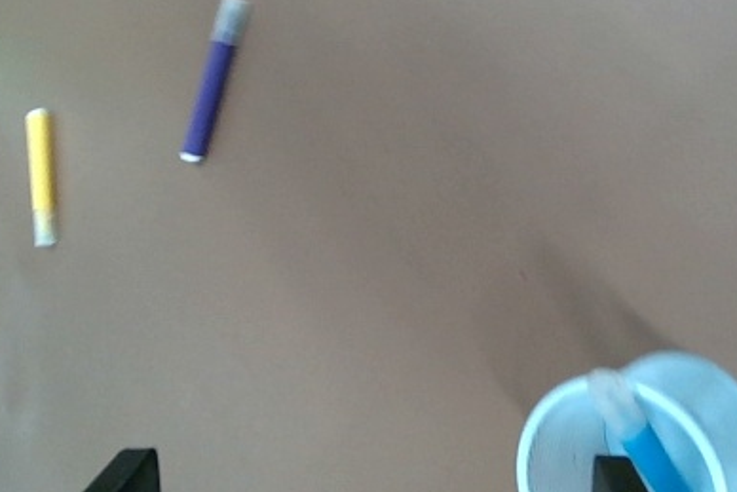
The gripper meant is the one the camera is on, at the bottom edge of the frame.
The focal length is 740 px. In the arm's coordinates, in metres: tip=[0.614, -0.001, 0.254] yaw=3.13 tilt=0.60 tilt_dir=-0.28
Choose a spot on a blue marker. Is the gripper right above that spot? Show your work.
Blue marker: at (610, 392)
Spot straight below the gripper: (680, 332)
Offset right in the image ≈ -0.002 m
Offset up in the image ≈ -0.011 m
Image right, in the arm's axes = (cos(yaw), sin(yaw)) = (cos(3.13), sin(3.13)) = (-1.000, 0.012)
Image up, in the arm's axes = (-sin(yaw), cos(yaw)) = (-0.012, -1.000)
Move = offset right × image right + offset up × image up = -0.002 × (-1.000, 0.012) + (-0.011) × (-0.012, -1.000) = (0.002, 0.011) m
Target = tip + move = (0.614, -0.001) + (0.002, 0.011) = (0.616, 0.010) m
Length of the move = √(0.002² + 0.011²) = 0.011 m
Lined up (within 0.02 m)? 0.011 < 0.02, so yes
